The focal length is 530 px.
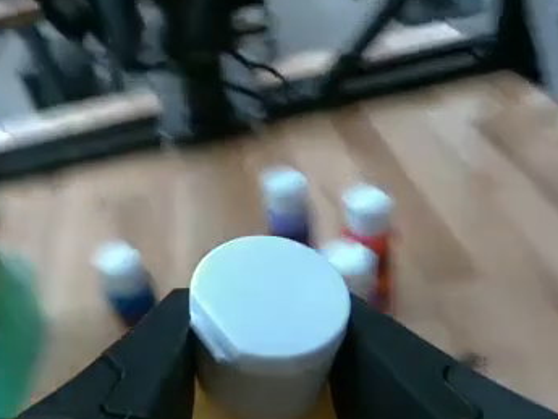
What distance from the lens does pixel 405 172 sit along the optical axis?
53.0cm

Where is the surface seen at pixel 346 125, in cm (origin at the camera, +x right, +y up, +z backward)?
(7.5, 9.5, -61.5)

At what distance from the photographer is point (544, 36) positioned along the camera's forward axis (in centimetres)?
60.1

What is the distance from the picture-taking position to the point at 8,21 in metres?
1.380

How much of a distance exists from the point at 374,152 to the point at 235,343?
1.652 feet

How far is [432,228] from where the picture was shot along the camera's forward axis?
1.506ft

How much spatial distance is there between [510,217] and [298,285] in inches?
16.34

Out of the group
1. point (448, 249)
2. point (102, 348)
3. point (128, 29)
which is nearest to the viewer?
point (128, 29)

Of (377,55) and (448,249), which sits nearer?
(448,249)

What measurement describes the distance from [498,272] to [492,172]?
13.3cm

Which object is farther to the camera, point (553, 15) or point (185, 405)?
point (553, 15)

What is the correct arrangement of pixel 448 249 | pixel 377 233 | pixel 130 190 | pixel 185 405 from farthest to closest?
1. pixel 130 190
2. pixel 448 249
3. pixel 377 233
4. pixel 185 405

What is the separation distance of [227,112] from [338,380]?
0.555m

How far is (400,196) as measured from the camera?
0.501 m

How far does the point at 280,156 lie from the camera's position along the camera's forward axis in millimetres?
584

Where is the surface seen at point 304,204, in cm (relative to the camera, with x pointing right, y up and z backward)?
(1.7, 0.3, -37.5)

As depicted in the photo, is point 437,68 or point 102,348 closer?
point 102,348

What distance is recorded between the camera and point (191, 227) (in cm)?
50.3

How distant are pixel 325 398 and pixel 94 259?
0.428 meters

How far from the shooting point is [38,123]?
2.373 feet

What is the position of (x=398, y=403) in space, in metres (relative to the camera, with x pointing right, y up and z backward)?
(0.016, -0.027, -0.073)

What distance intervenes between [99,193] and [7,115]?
2899mm

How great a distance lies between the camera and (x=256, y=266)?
0.295ft
